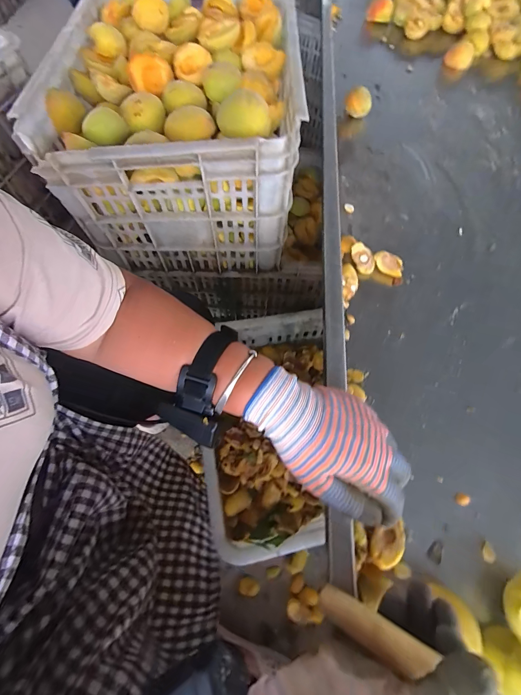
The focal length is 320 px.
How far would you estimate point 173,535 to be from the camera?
1.528ft

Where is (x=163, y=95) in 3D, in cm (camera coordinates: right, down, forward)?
(-13.6, -35.7, 42.2)

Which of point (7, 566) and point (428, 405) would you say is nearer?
point (7, 566)

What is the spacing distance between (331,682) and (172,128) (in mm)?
558

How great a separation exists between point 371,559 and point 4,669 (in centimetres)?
31.6

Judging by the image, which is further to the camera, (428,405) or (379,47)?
(379,47)

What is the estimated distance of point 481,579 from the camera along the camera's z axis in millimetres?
325

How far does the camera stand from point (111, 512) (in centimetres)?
41.2

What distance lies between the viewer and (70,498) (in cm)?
33.9

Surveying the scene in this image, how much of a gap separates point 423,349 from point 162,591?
45.3 cm

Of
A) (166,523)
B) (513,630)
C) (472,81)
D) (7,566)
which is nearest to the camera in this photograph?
(7,566)

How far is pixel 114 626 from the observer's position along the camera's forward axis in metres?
0.32

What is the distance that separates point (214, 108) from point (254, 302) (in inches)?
17.44

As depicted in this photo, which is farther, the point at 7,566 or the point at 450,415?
the point at 450,415

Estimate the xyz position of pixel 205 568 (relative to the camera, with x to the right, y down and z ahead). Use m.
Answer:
(-0.074, 0.291, 0.450)

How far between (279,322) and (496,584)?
42.2 cm

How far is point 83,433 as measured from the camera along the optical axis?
39.6cm

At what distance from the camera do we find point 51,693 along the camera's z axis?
0.905 ft

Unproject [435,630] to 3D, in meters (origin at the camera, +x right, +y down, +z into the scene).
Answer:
(0.119, 0.190, 0.233)

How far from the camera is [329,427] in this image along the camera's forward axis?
287mm

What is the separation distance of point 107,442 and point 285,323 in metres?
0.34

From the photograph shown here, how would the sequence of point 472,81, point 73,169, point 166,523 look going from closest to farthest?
point 73,169, point 166,523, point 472,81

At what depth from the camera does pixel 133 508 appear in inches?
17.71
